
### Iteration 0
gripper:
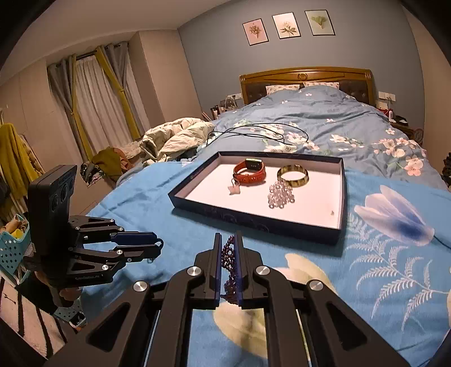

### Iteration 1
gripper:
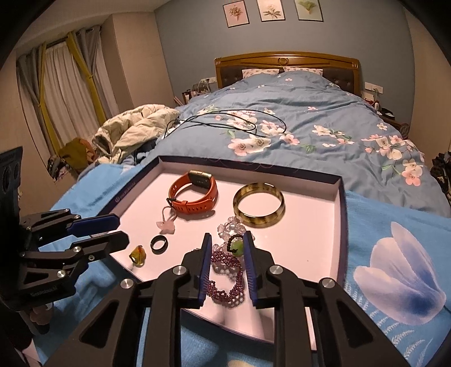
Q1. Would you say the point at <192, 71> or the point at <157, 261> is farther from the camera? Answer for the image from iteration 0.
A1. The point at <192, 71>.

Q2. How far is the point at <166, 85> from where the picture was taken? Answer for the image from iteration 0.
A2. 218.5 cm.

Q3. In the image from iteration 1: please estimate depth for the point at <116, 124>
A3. 69.4 cm.

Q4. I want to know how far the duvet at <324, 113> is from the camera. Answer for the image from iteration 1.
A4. 75.9 cm.

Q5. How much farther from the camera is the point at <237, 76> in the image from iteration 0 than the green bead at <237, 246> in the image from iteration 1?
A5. 199.6 cm.

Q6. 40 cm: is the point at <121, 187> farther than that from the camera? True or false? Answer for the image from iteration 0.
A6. True.

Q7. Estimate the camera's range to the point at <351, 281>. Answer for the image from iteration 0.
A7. 13.4 cm.

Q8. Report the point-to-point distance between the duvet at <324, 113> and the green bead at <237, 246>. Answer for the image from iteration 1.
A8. 94.6 cm.

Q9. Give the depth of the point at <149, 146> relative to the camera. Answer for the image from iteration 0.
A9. 83.2 cm.

